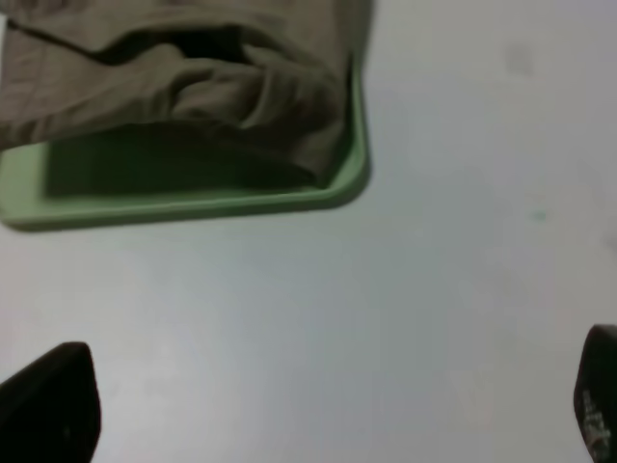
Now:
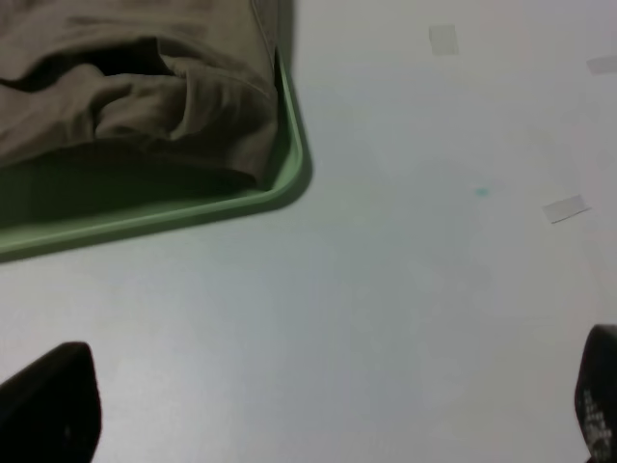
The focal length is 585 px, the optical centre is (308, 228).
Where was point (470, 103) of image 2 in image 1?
[540, 126]
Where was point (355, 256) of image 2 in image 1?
[405, 265]
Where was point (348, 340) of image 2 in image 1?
[390, 348]
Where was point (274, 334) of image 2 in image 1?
[317, 331]
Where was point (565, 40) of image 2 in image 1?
out of view
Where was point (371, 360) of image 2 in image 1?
[411, 371]
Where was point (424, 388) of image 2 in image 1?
[462, 406]
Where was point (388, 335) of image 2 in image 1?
[431, 348]
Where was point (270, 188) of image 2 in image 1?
[328, 187]
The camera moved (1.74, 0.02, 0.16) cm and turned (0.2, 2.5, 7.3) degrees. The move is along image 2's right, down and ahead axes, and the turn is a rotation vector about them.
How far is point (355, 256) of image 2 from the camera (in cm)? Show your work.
In image 1: (405, 265)
Lens distortion: small
Without the rotation = (405, 265) rotated by (-0.2, -2.5, -7.3) degrees = (383, 256)
Parallax in x = 383 - 355 = 28 px
Pixels from centre = 383 - 308 = 75 px
Depth = (focal length · move right - pixels from centre · move ahead) / parallax = (585 · 1.74 - 75 · 0.16) / 28 = (1017.9 - 12) / 28 = 1005.9 / 28 = 35.9 cm
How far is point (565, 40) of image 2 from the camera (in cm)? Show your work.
In image 1: out of view, so can't triangulate
Depth by eye ≈ 42.6 cm
